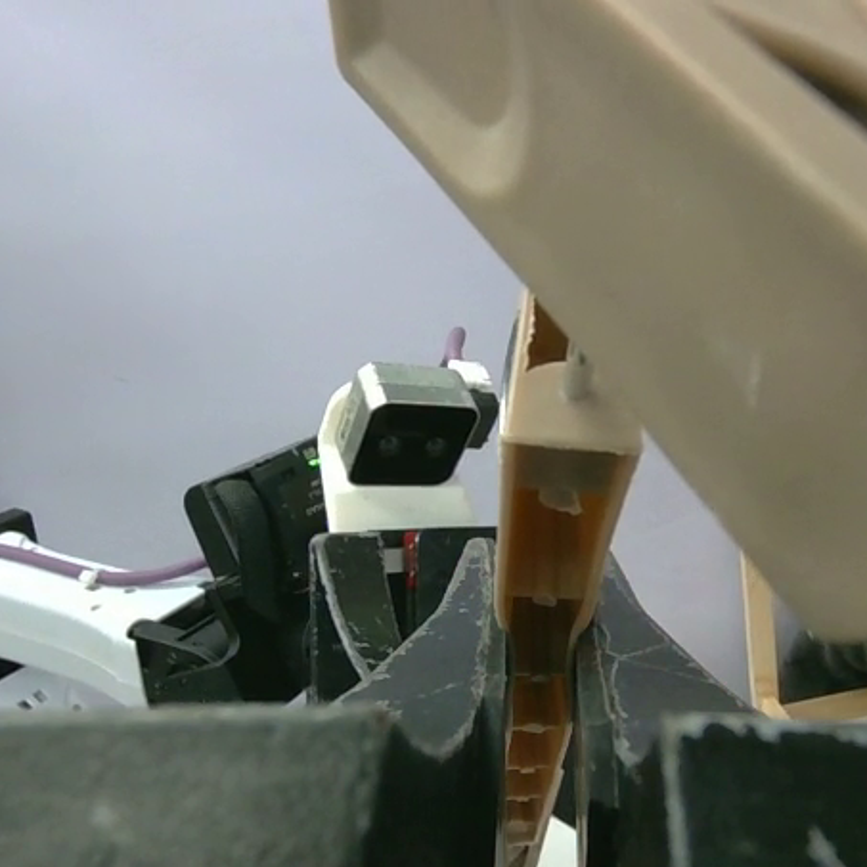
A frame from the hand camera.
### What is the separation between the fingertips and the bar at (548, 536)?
5.2 cm.

